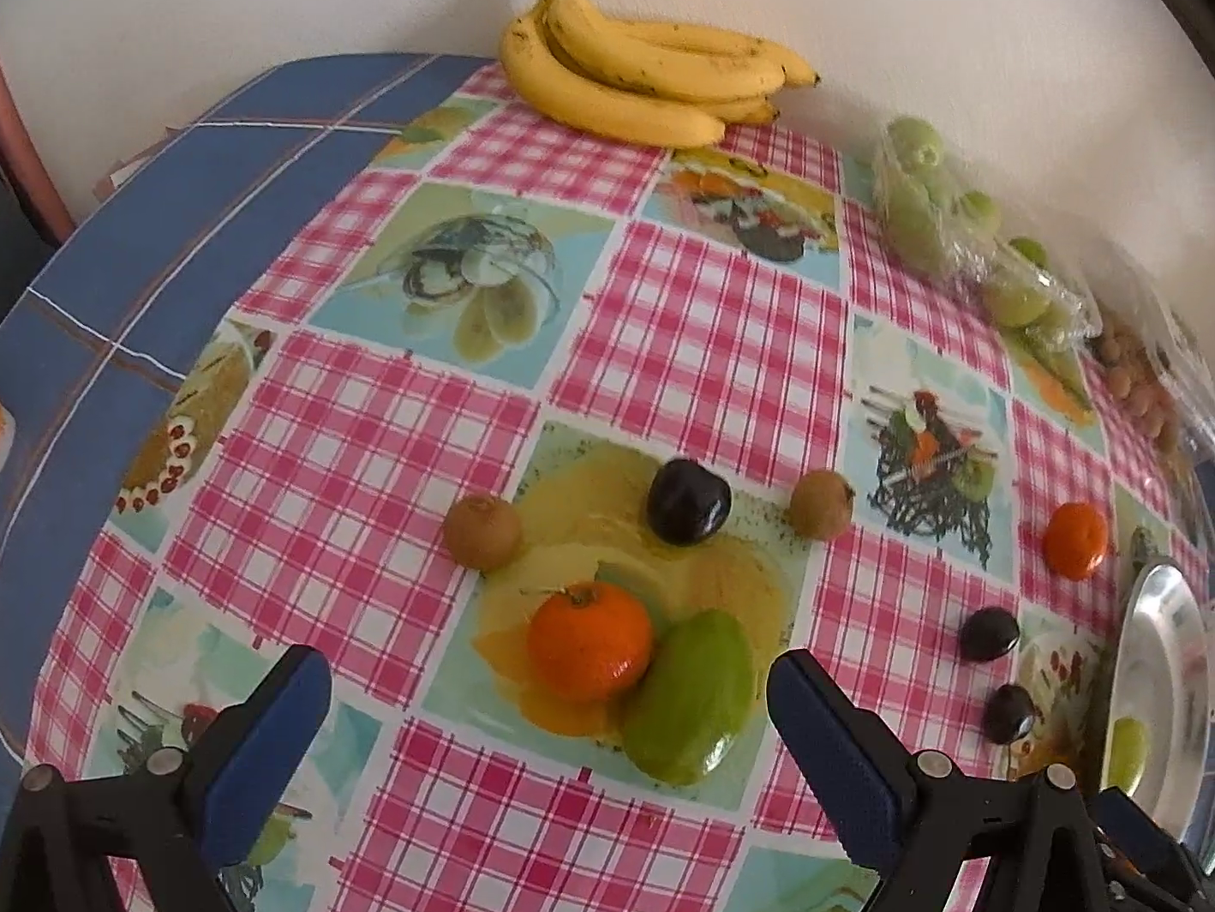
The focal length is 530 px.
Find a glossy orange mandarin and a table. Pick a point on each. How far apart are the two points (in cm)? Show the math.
Glossy orange mandarin: at (590, 641), depth ≈ 13.9 cm
Table: at (398, 423), depth ≈ 19.9 cm
Difference across the image ≈ 9.7 cm
Depth difference = 19.9 - 13.9 = 6.0 cm
Total distance = sqrt(difference across the image^2 + depth difference^2) = sqrt(9.7^2 + 6.0^2) = 11.4 cm
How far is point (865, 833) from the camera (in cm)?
6.0
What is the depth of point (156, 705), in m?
0.152
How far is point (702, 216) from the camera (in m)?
0.250
